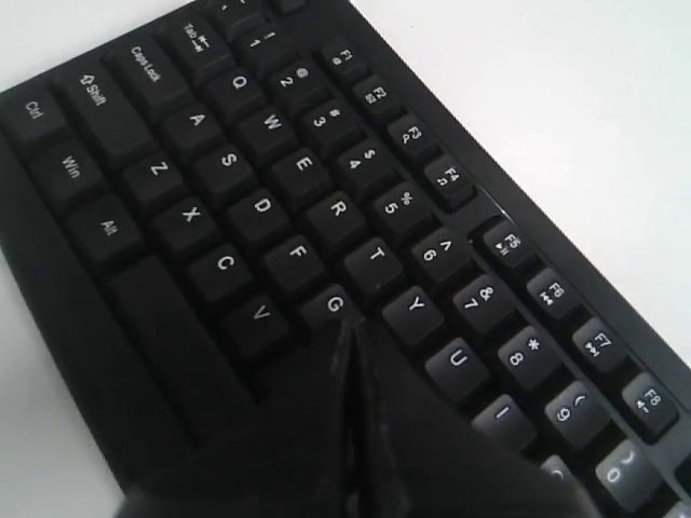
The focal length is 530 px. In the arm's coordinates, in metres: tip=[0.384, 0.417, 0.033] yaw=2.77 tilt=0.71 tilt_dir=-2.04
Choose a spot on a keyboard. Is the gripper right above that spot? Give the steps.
Keyboard: pixel (239, 177)
Spot straight below the gripper: (340, 394)
Error right in the image ≈ -0.032 m
Error up in the image ≈ 0.064 m
Image right, in the arm's axes = (cos(yaw), sin(yaw)) = (cos(2.77), sin(2.77)) = (-0.932, 0.363)
Image up, in the arm's axes = (-sin(yaw), cos(yaw)) = (-0.363, -0.932)
Move = error right × image right + error up × image up = -0.032 × (-0.932, 0.363) + 0.064 × (-0.363, -0.932) = (0.007, -0.071) m
Goal = tip + move = (0.384, 0.417) + (0.007, -0.071) = (0.391, 0.346) m
Length of the move = √(0.007² + (-0.071)²) = 0.071 m
Lined up (within 0.02 m)? 0.071 ≥ 0.02, so no
